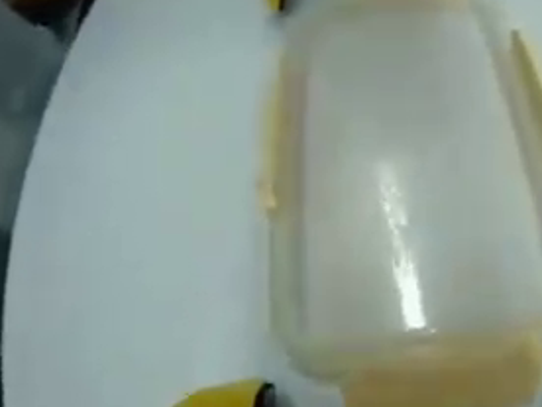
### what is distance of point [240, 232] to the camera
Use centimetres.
17.1

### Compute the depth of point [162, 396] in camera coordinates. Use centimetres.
15.4

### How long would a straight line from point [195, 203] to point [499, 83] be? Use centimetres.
14.7

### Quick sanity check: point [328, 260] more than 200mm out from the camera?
No.

